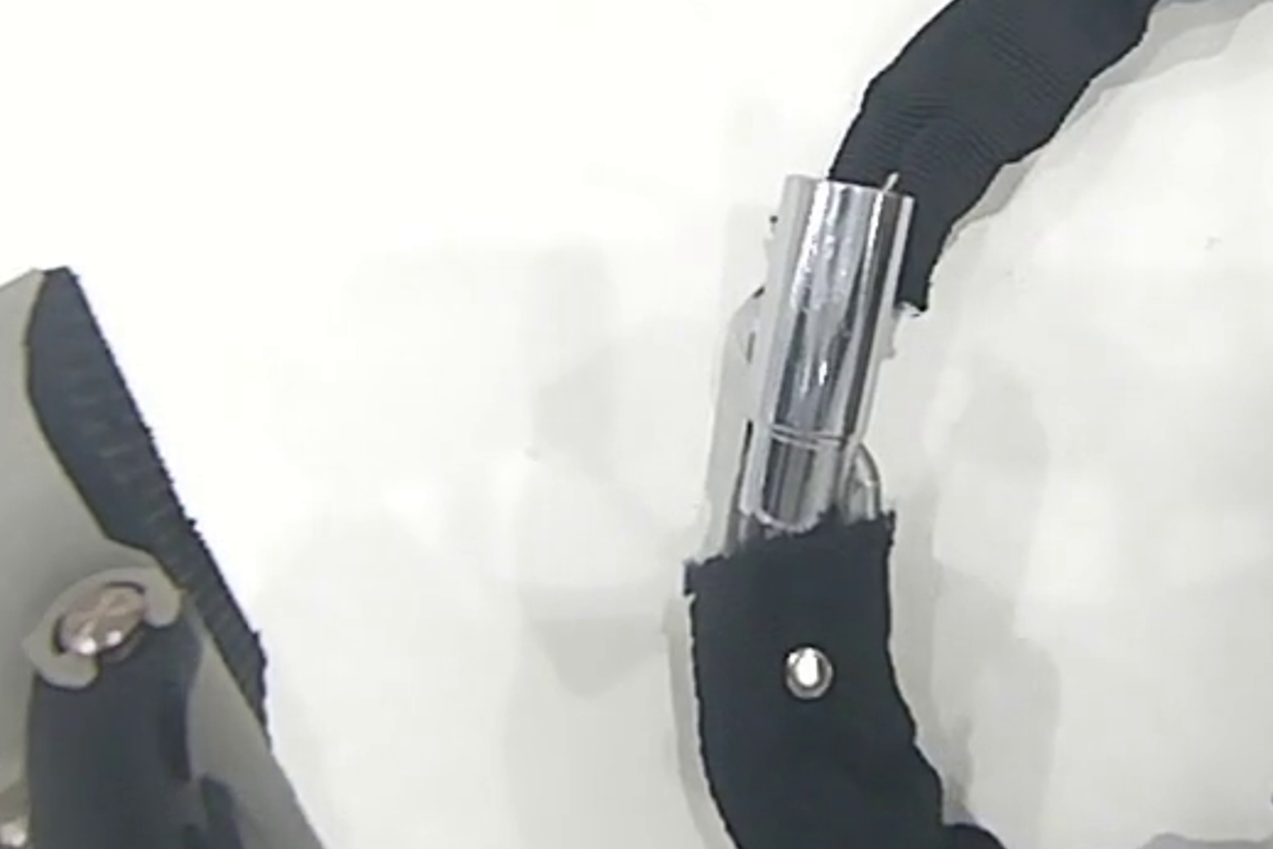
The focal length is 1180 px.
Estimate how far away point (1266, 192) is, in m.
0.21
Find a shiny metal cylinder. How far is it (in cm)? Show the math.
Location: (830, 290)
Edges: (787, 533), (847, 185)
Apparent size = √((847 − 787)² + (533 − 185)²) = 353 px
Real size ≈ 5.0 cm
Distance = focal length × real size / apparent size = 1180 × 5.0 / 353 = 16.7 cm
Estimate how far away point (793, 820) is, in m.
0.16
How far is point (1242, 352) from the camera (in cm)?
20.1
